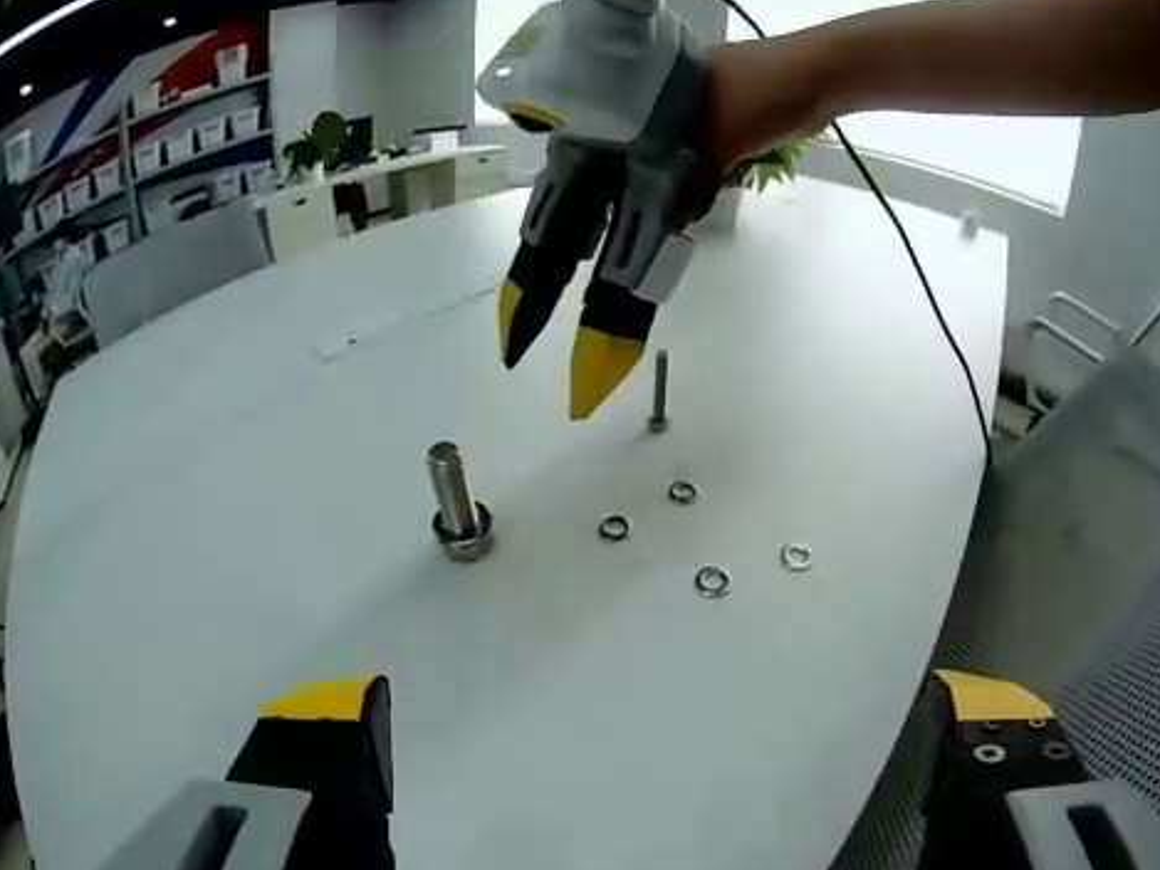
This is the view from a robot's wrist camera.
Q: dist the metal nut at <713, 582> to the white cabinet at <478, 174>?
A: 317.9 cm.
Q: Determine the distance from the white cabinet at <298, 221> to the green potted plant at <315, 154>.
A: 51.1 cm.
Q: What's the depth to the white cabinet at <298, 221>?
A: 190.0 cm.
